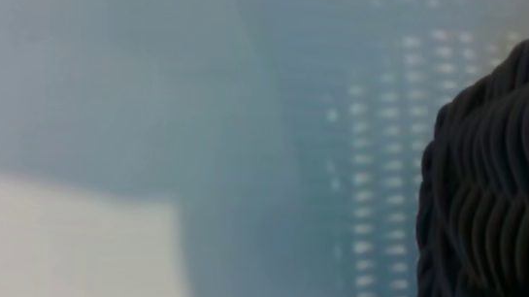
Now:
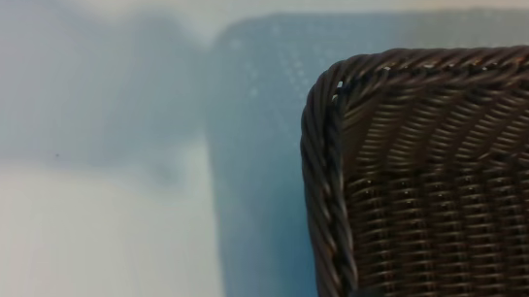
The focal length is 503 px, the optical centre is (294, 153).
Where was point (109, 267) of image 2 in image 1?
[111, 226]
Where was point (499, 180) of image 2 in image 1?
out of view
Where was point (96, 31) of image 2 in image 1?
out of view
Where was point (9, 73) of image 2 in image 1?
out of view
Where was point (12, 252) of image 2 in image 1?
out of view
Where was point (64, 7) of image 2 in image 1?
out of view
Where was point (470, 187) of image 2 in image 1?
out of view
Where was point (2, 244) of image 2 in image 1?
out of view
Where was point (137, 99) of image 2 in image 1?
out of view
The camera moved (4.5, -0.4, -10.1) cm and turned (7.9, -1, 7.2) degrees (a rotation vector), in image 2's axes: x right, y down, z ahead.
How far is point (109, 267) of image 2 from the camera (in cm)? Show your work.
In image 1: (111, 226)
Lens distortion: small
Without the rotation = (111, 226) rotated by (-7.9, 1, -7.2) degrees = (130, 321)
Shift in y = 321 − 267 = 54 px
Pixels from centre = 321 − 153 = 168 px
Depth = (focal length × move down − pixels from centre × move ahead) / shift = (503 × (-0.4) − 168 × (-10.1)) / 54 = (-201.2 − (-1696.8)) / 54 = 1495.6 / 54 = 27.7 cm
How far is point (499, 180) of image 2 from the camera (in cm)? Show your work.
In image 1: out of view, so can't triangulate
Depth by eye ≈ 33.4 cm
